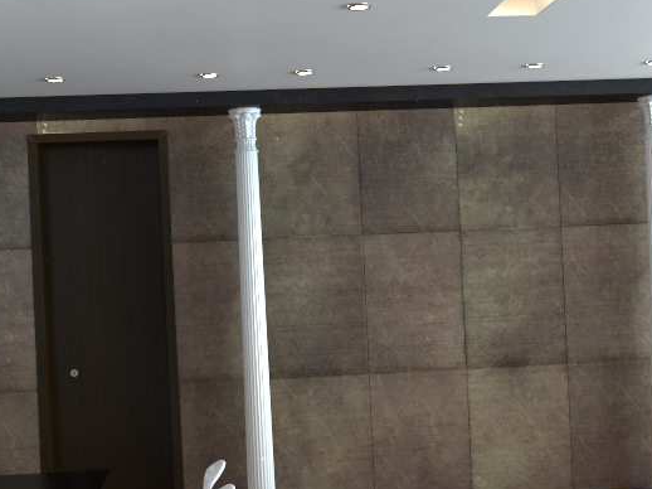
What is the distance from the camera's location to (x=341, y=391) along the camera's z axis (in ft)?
26.4

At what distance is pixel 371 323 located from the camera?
808cm

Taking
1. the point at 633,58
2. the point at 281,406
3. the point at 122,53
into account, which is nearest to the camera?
the point at 122,53

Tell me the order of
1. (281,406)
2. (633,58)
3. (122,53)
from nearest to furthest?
(122,53) → (633,58) → (281,406)

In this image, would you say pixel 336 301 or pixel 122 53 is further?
pixel 336 301

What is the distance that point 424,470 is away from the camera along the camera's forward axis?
26.5 ft

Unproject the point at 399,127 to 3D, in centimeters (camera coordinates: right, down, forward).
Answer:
(53, -84, 817)

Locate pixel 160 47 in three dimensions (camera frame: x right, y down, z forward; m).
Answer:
(-0.92, -1.09, 6.18)

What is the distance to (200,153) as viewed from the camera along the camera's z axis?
315 inches

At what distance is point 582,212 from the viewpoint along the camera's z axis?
327 inches

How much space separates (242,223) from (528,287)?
85.4 inches

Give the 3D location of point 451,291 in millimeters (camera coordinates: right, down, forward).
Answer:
(910, 346, 8161)

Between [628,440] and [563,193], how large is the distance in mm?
1883

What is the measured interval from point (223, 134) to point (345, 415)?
2.20m

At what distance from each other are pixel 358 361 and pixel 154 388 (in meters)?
1.51

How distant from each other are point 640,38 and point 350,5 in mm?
2053

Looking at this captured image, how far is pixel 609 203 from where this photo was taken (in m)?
8.33

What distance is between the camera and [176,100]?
7.56 metres

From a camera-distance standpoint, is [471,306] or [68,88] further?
[471,306]

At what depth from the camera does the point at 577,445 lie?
8.22 m

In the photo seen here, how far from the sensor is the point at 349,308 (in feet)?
26.5

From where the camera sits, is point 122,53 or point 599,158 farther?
point 599,158

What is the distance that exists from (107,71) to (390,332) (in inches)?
110
